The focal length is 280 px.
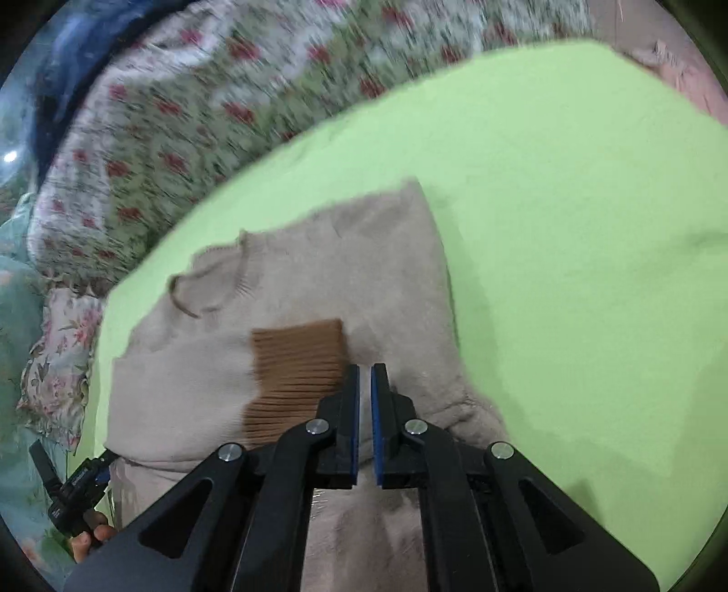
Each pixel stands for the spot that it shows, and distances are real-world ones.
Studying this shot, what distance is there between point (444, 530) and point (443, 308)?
11.6 cm

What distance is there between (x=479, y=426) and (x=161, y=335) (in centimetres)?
34.1

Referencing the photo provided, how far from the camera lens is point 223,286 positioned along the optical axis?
26.9 centimetres

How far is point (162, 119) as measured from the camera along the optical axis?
0.896 feet

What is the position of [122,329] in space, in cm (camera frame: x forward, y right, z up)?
(37.6, -43.8, -4.7)

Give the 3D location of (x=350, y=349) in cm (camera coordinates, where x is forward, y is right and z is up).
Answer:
(15.7, -0.6, -2.6)

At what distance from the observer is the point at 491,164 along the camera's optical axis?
18.7cm

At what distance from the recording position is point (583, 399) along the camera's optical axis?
0.310 feet

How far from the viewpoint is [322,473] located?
0.064 metres

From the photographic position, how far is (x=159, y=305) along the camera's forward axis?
0.960 ft

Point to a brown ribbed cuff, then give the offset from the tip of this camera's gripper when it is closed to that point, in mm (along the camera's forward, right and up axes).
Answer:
[300, 369], offset (20, -34, 1)

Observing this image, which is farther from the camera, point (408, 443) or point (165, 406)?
point (165, 406)

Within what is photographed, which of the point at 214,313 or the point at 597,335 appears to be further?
the point at 214,313

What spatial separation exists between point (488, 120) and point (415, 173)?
10.0 cm

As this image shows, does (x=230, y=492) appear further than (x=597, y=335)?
No

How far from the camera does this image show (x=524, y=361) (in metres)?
0.120

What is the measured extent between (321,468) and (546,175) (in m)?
0.221

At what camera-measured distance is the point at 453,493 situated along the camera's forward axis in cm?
5.1

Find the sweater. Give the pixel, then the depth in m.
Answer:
(355, 273), 0.190 m
